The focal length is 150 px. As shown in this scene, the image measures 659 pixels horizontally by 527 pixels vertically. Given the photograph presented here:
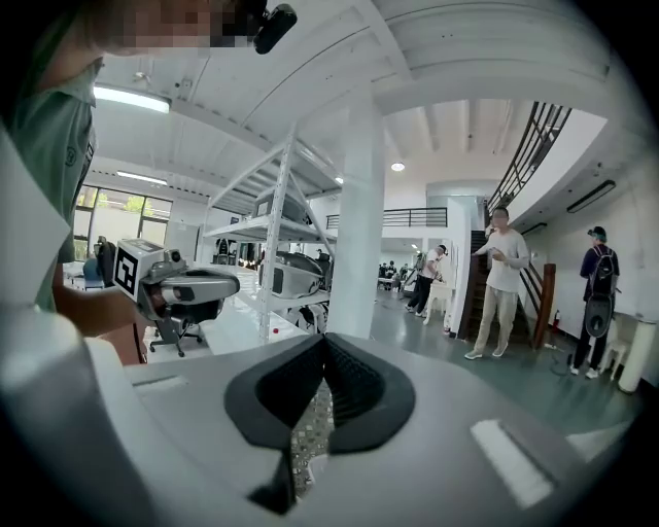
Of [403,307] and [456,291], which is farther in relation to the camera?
[403,307]

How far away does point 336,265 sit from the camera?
100.2 cm

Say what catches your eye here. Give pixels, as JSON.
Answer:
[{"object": "stairs", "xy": [476, 300]}]

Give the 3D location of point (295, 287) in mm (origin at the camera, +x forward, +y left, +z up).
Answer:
(896, 195, -167)

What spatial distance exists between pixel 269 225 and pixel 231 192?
1158 millimetres

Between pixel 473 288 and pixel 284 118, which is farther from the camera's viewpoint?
pixel 473 288

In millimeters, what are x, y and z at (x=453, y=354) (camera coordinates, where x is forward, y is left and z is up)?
(1442, -1548, -1179)

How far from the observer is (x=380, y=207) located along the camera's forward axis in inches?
40.87

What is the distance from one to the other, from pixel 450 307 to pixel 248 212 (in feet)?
11.959

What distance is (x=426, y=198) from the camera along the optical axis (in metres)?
5.662

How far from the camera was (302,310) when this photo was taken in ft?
5.561

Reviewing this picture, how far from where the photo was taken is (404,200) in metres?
6.272

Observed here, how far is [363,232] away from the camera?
903 mm

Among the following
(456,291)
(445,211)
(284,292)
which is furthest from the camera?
(445,211)

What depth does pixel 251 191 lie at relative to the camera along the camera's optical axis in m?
1.382

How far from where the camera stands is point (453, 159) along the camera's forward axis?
15.273 feet

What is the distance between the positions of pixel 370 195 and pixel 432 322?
2.917 meters

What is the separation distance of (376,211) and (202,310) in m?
1.012
